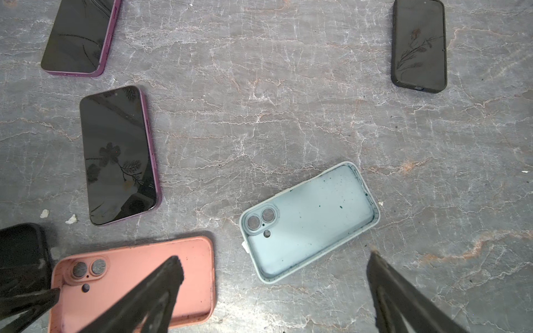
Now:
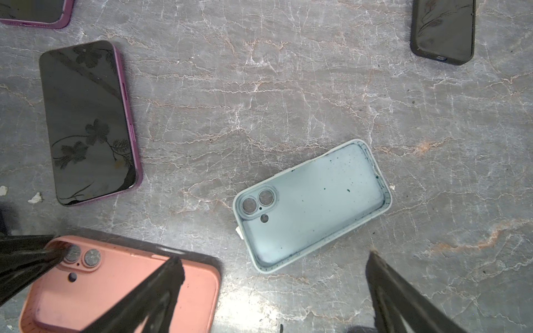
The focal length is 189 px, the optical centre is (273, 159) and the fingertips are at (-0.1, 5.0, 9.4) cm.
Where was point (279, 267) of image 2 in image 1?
[280, 278]
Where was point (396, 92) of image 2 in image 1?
[380, 118]
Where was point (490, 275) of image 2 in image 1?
[476, 283]
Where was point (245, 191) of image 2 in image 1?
[250, 210]
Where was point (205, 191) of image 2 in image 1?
[215, 210]
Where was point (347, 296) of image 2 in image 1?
[343, 304]
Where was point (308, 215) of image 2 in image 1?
[306, 230]
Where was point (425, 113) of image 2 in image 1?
[408, 136]
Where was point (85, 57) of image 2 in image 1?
[117, 98]
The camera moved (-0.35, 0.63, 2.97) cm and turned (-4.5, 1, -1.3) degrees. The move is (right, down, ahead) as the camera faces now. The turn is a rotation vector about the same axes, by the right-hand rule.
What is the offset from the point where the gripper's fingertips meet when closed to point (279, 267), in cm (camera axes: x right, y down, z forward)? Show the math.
In image 1: (280, 278)
Lens distortion: small
Corrected for the turn = (280, 278) rotated by (4.5, -1, 1.3) degrees = (274, 258)
Disparity in y = 258 - 267 = -9 px, too small to triangulate
Estimated depth: about 17.2 cm
Right of the camera: about 0.5 cm
Down from the camera: about 9.2 cm
From the fingertips = (right, down, depth) - fingertips = (0.5, 9.2, 17.2) - (-0.1, 5.0, 9.4) = (0.6, 4.2, 7.8) cm
Is that point where the fingertips would close? no
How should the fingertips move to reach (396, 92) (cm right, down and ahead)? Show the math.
In image 1: (380, 118)
Lens distortion: small
Corrected for the turn = (380, 118) rotated by (4.5, -1, 1.3) degrees = (379, 105)
Disparity in x = 379 - 396 = -17 px
Pixels from centre = 379 - 273 = 106 px
Depth = (focal length * move right - pixels from centre * move ahead) / disparity = (189 * (-0.35) - 106 * 2.97) / (-17) = (-66.15 - 314.82) / (-17) = -380.97 / (-17) = 22.4 cm
Right of the camera: about 14.6 cm
Down from the camera: about -7.5 cm
From the fingertips = (right, down, depth) - fingertips = (14.6, -7.5, 22.4) - (-0.1, 5.0, 9.4) = (14.7, -12.5, 13.0) cm
Is that point where the fingertips would close? no
